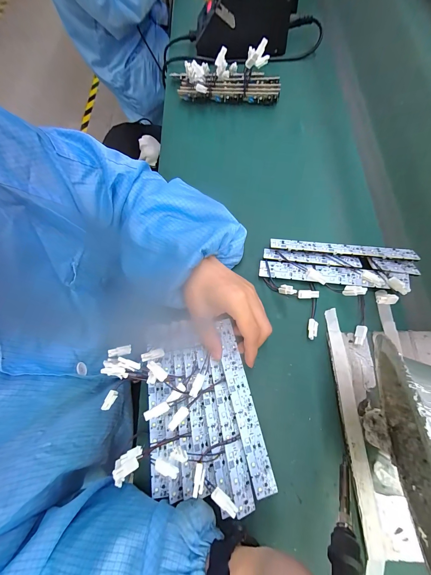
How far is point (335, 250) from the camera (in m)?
0.336
